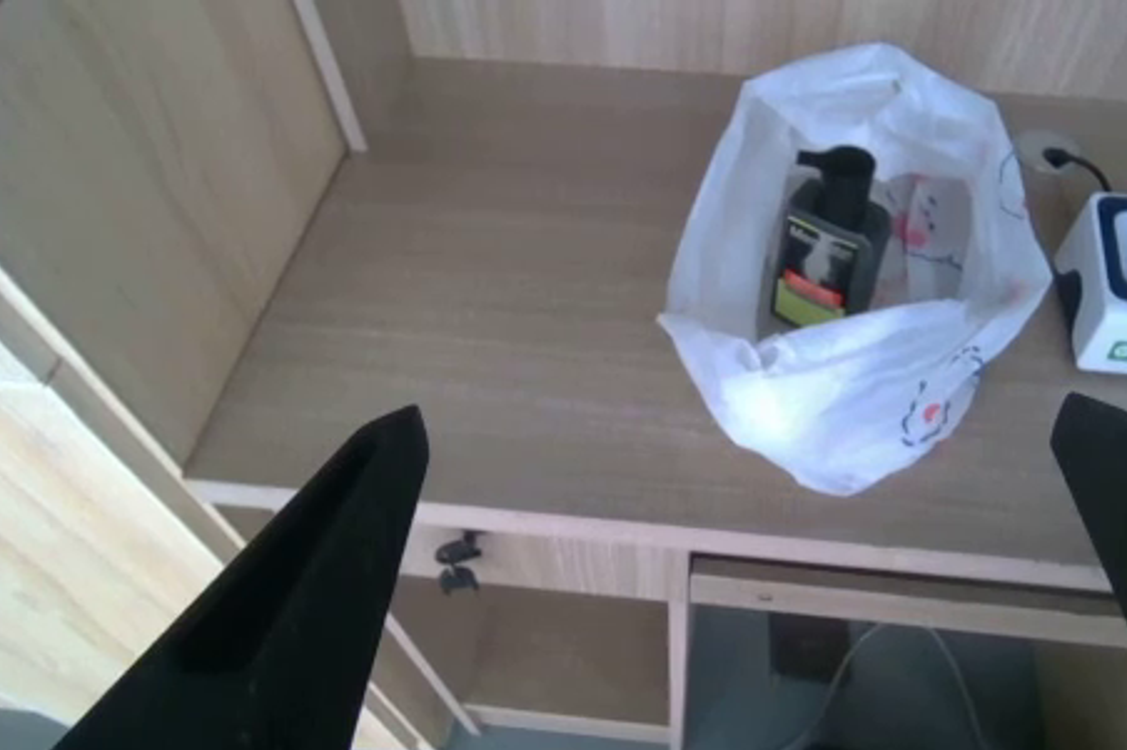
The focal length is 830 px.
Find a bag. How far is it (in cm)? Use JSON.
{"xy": [861, 372], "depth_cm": 43.6}
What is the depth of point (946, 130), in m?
0.576
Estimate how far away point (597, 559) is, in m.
0.571
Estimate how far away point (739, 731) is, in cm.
110.8
